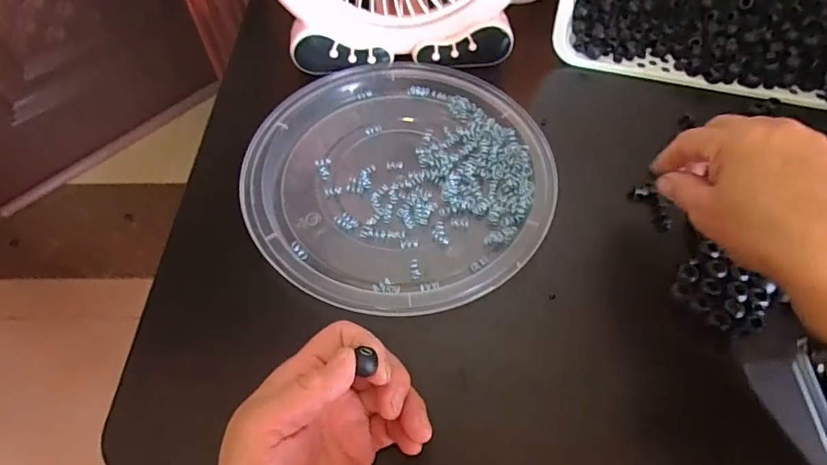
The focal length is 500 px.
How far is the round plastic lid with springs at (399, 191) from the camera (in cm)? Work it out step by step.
Opposite edges: (239, 189), (558, 189)
Actual size ≈ 25.3 cm
Size in pixels = 558 − 239 = 319 px
Depth = focal length × actual size / size in pixels = 500 × 25.3 / 319 = 39.7 cm
